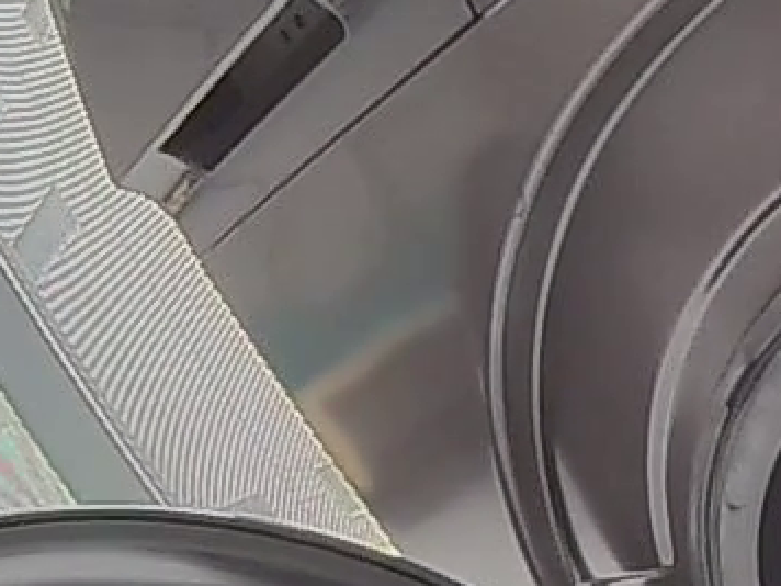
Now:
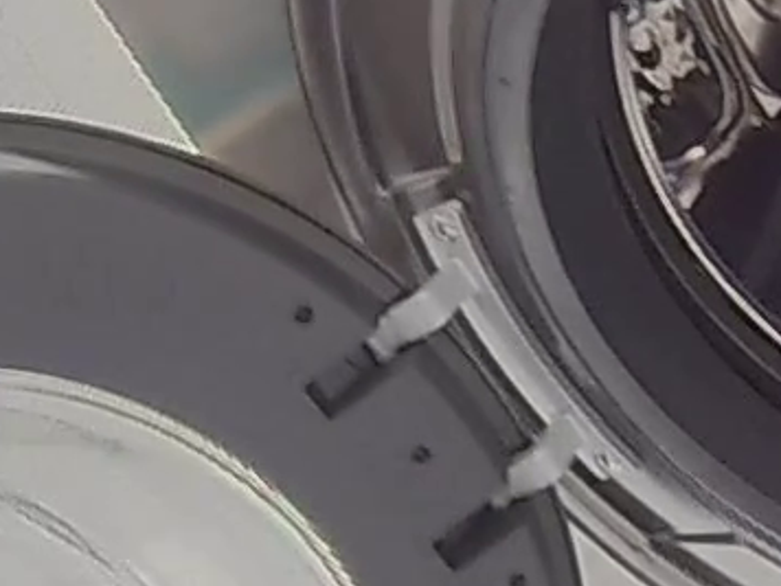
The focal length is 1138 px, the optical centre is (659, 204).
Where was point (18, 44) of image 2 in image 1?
[138, 273]
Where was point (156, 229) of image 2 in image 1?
out of view
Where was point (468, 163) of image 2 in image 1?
[683, 570]
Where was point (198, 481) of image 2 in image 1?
out of view
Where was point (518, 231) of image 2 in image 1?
out of view
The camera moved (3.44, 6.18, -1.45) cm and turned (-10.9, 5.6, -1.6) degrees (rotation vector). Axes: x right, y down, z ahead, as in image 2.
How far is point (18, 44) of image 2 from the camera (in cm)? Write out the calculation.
Match in image 1: (138, 273)
Lens distortion: too large to triangulate
Depth ≈ 196.6 cm
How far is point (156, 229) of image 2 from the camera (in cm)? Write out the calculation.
Match in image 1: out of view, so can't triangulate
Depth ≈ 36.4 cm
